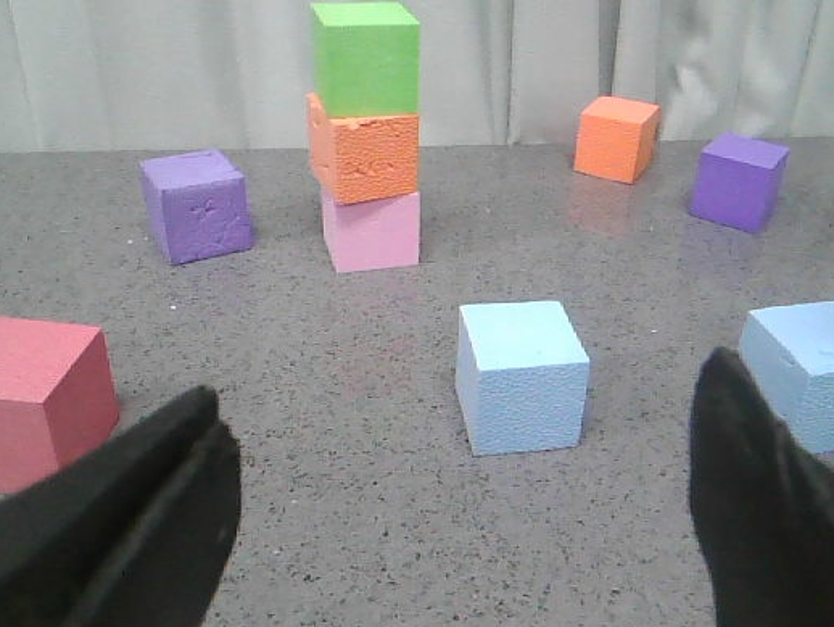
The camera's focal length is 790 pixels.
Which border of the frame, right or left, lies nearest the orange cube at [619, 128]?
Answer:
right
With one ping from a sonar on the camera, would it pick up the echo off the green cube at [364, 42] after the one off the orange cube at [619, 128]?
Answer:
no
Which is safer from a crop that removes the bottom part of the photo, the orange cube at [619, 128] or the pink cube at [369, 236]?
Answer:
the orange cube
To stack the green cube at [364, 42] on top of the orange cube at [619, 128], which way across the picture must the green cube at [364, 42] be moved, left or right?
Answer:
right
